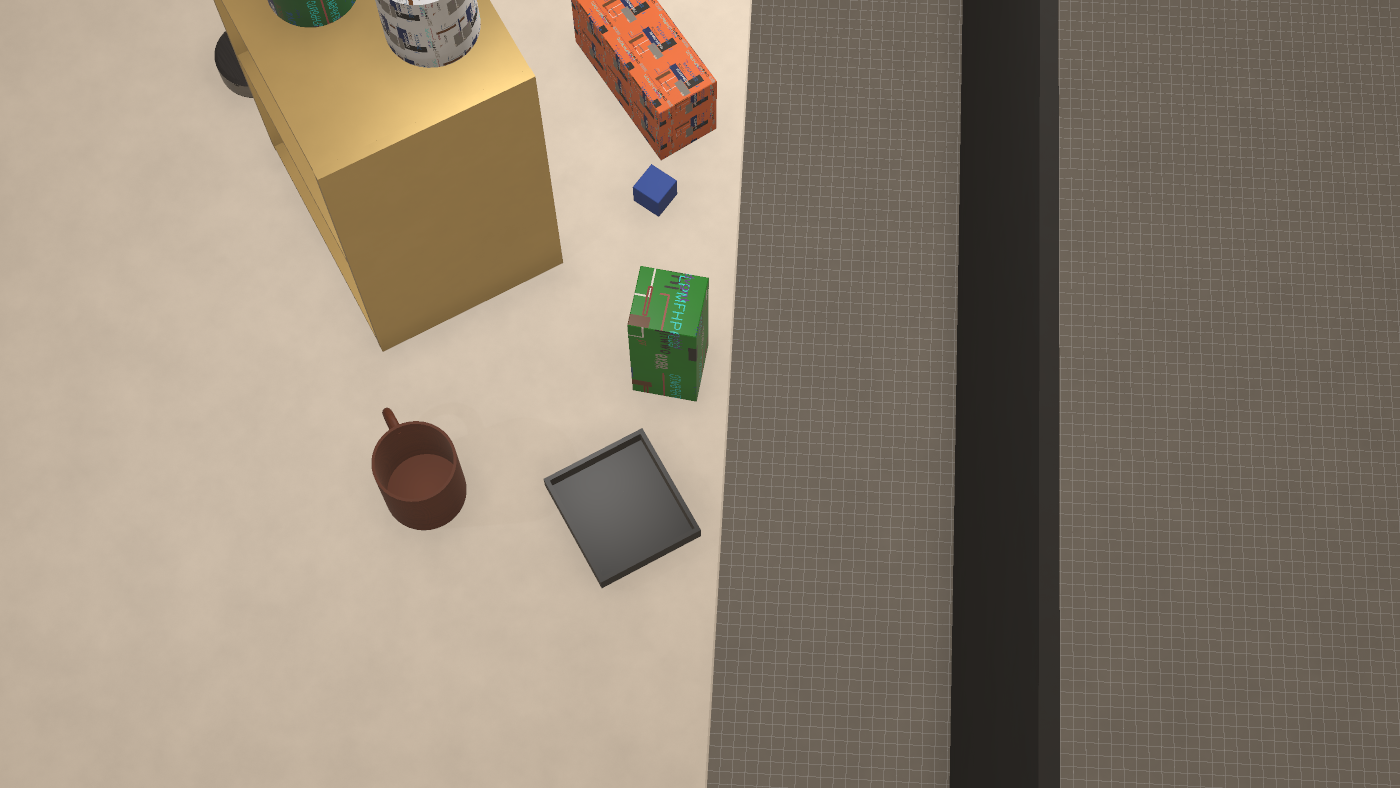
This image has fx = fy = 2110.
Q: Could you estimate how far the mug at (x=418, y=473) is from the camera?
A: Approximately 2.20 metres.
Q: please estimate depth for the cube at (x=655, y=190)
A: Approximately 2.29 metres.
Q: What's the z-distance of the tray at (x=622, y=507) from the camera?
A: Approximately 2.19 metres.
